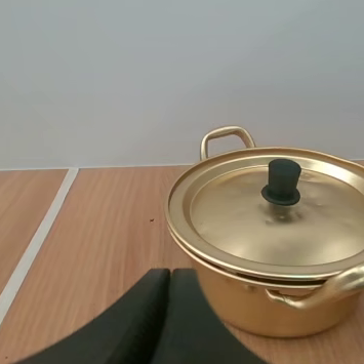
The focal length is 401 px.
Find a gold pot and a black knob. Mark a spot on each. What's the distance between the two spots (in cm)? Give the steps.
Gold pot: pixel (286, 248), depth ≈ 24.6 cm
Black knob: pixel (281, 180), depth ≈ 27.4 cm
Difference across the image ≈ 4.3 cm
Depth difference = 27.4 - 24.6 = 2.8 cm
Distance = √(difference across the image² + depth difference²) = √(4.3² + 2.8²) = 5.1 cm
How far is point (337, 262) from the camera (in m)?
0.23
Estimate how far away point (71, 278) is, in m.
0.33
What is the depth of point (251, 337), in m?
0.28
